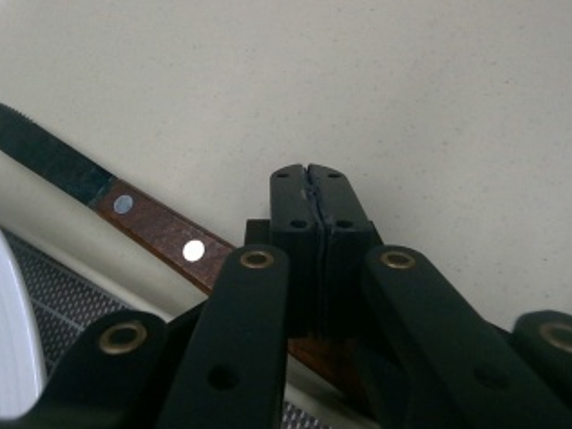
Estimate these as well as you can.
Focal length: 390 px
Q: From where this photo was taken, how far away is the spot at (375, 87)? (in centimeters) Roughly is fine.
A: 12 centimeters
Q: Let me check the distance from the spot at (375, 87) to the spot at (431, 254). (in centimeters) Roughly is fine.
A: 5 centimeters
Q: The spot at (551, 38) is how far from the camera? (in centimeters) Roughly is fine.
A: 11 centimeters
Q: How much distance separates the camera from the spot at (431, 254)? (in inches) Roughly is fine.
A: 4 inches
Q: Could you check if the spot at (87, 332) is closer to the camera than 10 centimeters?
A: Yes
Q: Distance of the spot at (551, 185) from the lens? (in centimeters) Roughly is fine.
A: 10 centimeters
